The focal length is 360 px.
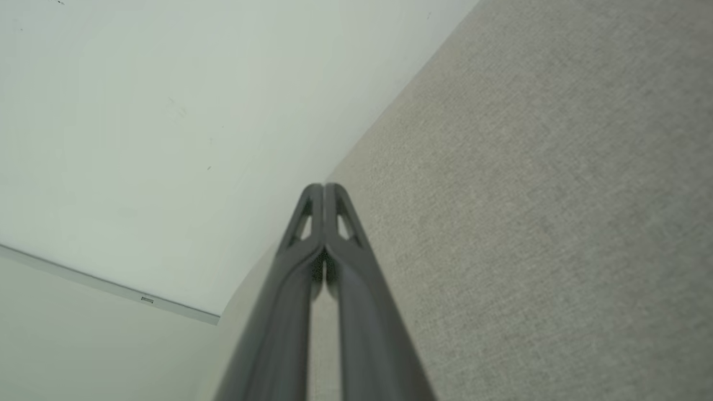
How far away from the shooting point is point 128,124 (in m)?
0.65

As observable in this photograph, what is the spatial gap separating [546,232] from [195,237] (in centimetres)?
86.9

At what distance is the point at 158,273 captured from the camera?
991 millimetres

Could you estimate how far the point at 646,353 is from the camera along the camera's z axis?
0.15 meters

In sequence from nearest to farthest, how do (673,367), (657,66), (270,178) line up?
(673,367) → (657,66) → (270,178)

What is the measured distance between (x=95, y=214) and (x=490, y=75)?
3.093ft

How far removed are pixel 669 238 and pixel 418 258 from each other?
0.465 feet

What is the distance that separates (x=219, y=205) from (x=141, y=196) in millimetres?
186

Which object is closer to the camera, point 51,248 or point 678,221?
point 678,221

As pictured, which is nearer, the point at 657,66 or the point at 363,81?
the point at 657,66

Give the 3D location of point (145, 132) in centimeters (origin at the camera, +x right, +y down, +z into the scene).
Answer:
(-42.8, -13.9, 66.4)

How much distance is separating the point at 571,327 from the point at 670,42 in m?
0.15

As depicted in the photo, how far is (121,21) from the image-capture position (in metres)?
0.52

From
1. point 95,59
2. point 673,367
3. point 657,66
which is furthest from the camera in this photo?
point 95,59

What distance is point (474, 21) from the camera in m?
0.35

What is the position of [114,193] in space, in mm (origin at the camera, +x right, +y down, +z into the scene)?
(-573, -16, 775)

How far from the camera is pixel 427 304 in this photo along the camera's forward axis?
24.2 centimetres

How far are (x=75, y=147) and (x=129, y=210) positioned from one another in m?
0.20

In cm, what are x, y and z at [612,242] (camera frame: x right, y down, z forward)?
(11.5, 1.8, 16.8)

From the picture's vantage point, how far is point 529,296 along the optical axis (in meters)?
0.19

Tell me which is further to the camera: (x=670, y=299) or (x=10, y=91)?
(x=10, y=91)

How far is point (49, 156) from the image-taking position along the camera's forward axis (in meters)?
0.70

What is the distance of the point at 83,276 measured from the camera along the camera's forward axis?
966mm
